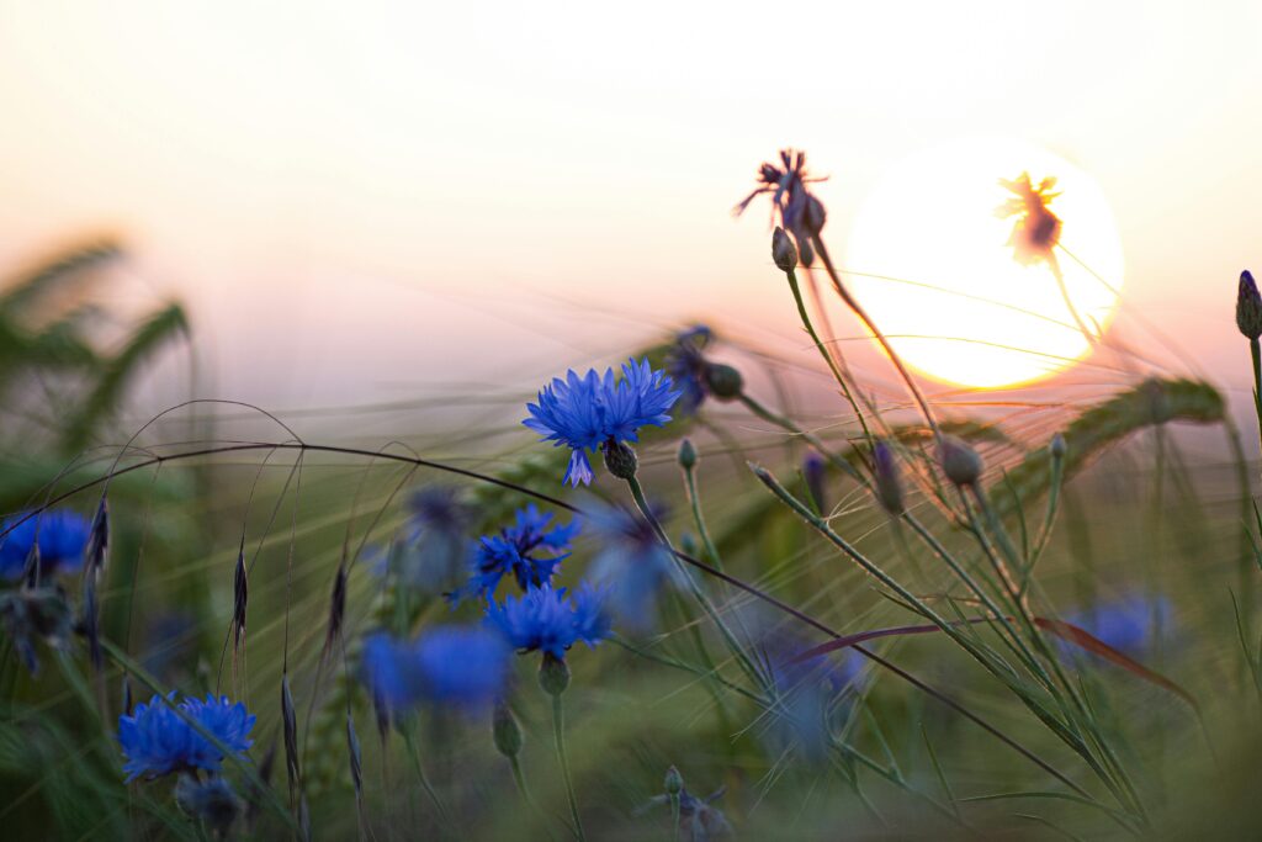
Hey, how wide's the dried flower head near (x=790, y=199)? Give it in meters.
0.025m
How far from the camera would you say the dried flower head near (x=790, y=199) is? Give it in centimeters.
42.1cm
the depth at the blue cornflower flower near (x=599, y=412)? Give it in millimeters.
393mm
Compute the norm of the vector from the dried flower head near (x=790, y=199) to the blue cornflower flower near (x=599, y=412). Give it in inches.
3.2in
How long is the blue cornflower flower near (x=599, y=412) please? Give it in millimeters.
36mm
